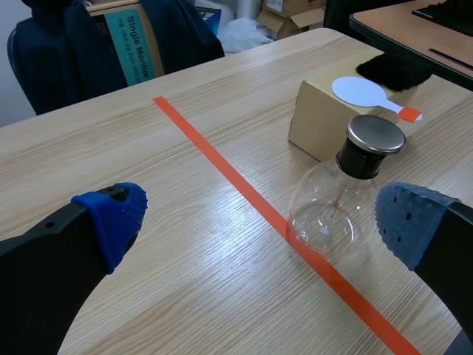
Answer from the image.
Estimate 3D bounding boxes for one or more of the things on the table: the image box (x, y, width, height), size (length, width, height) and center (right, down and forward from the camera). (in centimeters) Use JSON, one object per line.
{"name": "clear glass bottle", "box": [288, 115, 118, 144], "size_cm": [7.2, 6.7, 15.2], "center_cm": [10.0, 2.0, 28.9]}

